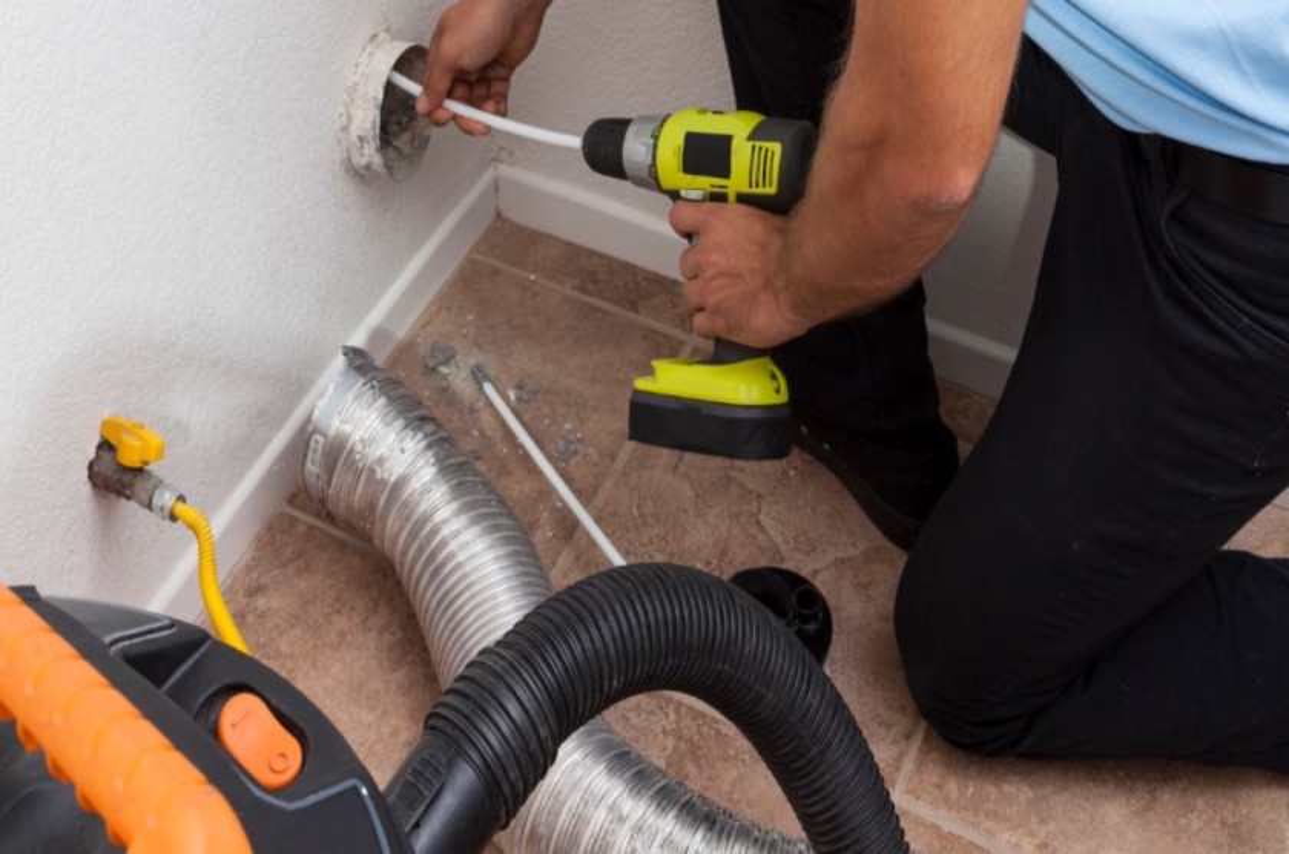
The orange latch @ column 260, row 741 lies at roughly 92.9 cm from the camera.
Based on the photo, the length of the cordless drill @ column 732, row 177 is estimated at 25.8 cm.
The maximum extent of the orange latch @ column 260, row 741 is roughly 5.2 cm.
